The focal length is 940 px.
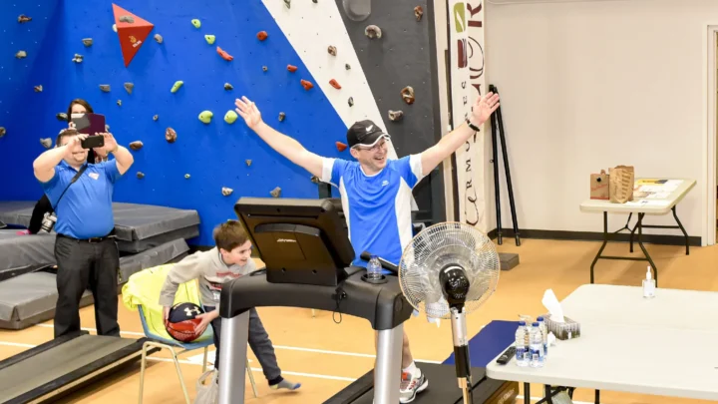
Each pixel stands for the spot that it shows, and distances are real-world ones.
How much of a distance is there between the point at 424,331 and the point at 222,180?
369cm

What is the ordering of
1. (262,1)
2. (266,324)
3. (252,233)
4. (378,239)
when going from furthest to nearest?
(262,1), (266,324), (378,239), (252,233)

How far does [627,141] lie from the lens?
9.47m

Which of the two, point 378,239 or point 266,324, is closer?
point 378,239

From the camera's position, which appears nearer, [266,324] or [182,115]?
[266,324]

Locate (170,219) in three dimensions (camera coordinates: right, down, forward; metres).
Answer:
(-1.90, 0.18, 9.48)

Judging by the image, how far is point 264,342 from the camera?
5562 mm

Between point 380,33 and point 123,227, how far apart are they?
308cm

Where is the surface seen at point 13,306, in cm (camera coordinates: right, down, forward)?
(-276, 84, 754)

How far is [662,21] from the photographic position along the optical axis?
9133 mm

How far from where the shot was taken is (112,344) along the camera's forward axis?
20.9 ft

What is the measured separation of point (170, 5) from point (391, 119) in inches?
114

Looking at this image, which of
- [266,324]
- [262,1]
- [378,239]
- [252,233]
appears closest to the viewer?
[252,233]

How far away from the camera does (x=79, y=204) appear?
6352 millimetres

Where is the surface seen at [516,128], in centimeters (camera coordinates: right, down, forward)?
(166, -78, 998)

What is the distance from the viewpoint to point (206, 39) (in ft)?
31.5

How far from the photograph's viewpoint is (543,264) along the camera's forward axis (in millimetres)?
8906

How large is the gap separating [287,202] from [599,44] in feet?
21.5

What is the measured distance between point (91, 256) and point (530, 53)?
5.26 m

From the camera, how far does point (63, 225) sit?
641 cm

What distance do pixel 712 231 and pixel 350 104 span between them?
385 cm

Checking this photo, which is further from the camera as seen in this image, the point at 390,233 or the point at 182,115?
the point at 182,115

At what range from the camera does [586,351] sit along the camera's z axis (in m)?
3.91
